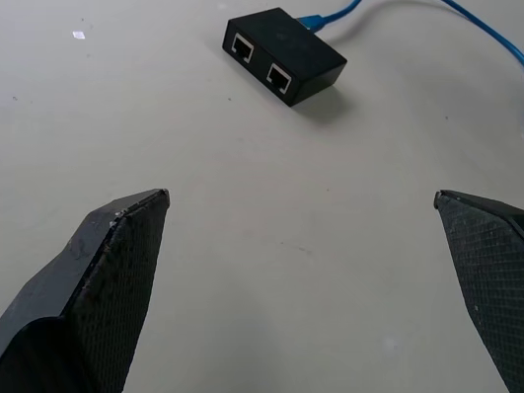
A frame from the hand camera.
The small black box at <274, 47> appears at a camera distance of 20.5 cm.
